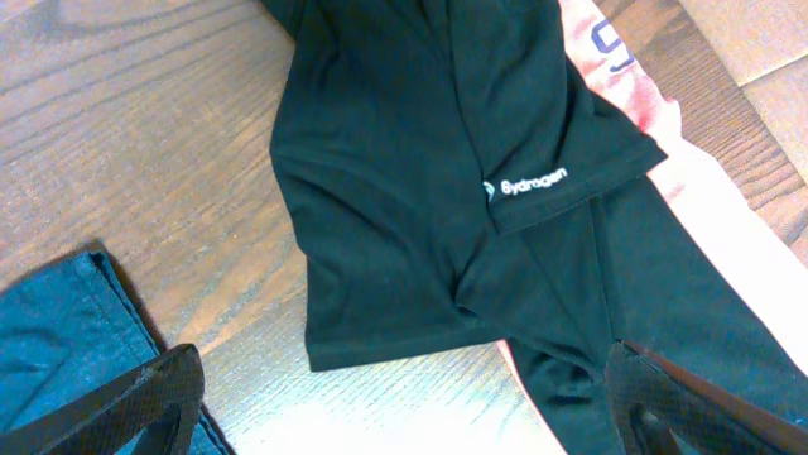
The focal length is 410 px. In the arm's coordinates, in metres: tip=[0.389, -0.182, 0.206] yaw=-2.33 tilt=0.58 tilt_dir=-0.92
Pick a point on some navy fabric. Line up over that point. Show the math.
Navy fabric: at (77, 339)
Going straight down, the gripper lands at: (372, 313)
Error right in the picture ≈ -0.206 m
Error up in the picture ≈ -0.017 m
Picture right, in the arm's axes = (cos(yaw), sin(yaw)) = (cos(-2.33), sin(-2.33)) = (-0.688, -0.725)
Picture up, in the arm's axes = (-sin(yaw), cos(yaw)) = (0.725, -0.688)
Move = error right * picture right + error up * picture up = -0.206 * (-0.688, -0.725) + (-0.017) * (0.725, -0.688) = (0.129, 0.161) m
New position = tip + move = (0.389, -0.182) + (0.129, 0.161) = (0.518, -0.021) m
Distance to move = sqrt(0.129^2 + 0.161^2) = 0.206 m
Lined up already (within 0.02 m)? 0.206 >= 0.02, so no
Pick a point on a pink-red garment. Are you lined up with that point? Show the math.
Pink-red garment: at (755, 263)
Going straight down, the gripper lands at: (372, 313)
Error right in the picture ≈ 0.312 m
Error up in the picture ≈ 0.039 m
Picture right, in the arm's axes = (cos(yaw), sin(yaw)) = (cos(-2.33), sin(-2.33)) = (-0.688, -0.725)
Picture up, in the arm's axes = (-sin(yaw), cos(yaw)) = (0.725, -0.688)
Move = error right * picture right + error up * picture up = 0.312 * (-0.688, -0.725) + 0.039 * (0.725, -0.688) = (-0.186, -0.253) m
New position = tip + move = (0.389, -0.182) + (-0.186, -0.253) = (0.203, -0.435) m
Distance to move = sqrt((-0.186)^2 + (-0.253)^2) = 0.314 m
Lined up (within 0.02 m)? 0.314 >= 0.02, so no
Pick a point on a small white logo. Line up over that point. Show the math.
Small white logo: at (511, 188)
Going straight down, the gripper lands at: (372, 313)
Error right in the picture ≈ 0.100 m
Error up in the picture ≈ 0.091 m
Picture right, in the arm's axes = (cos(yaw), sin(yaw)) = (cos(-2.33), sin(-2.33)) = (-0.688, -0.725)
Picture up, in the arm's axes = (-sin(yaw), cos(yaw)) = (0.725, -0.688)
Move = error right * picture right + error up * picture up = 0.100 * (-0.688, -0.725) + 0.091 * (0.725, -0.688) = (-0.003, -0.135) m
New position = tip + move = (0.389, -0.182) + (-0.003, -0.135) = (0.386, -0.317) m
Distance to move = sqrt((-0.003)^2 + (-0.135)^2) = 0.135 m
Lined up already (within 0.02 m)? 0.135 >= 0.02, so no
